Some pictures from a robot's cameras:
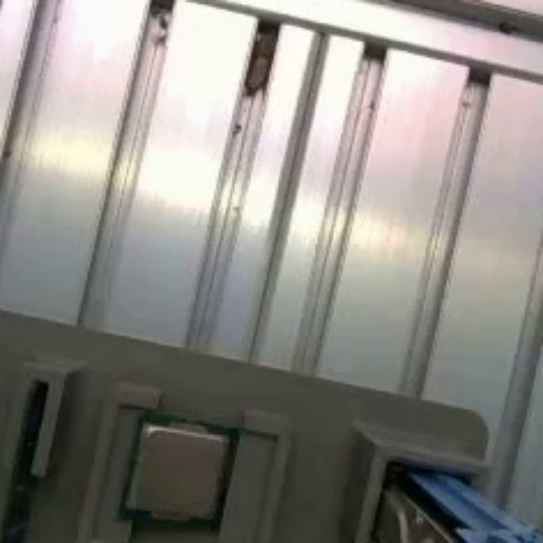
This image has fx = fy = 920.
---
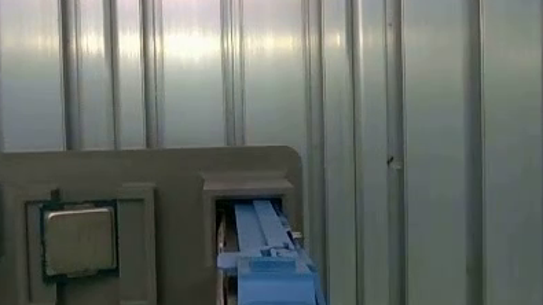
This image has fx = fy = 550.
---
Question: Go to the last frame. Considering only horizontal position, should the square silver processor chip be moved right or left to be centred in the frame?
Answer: Right

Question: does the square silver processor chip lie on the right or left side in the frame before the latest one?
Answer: Left

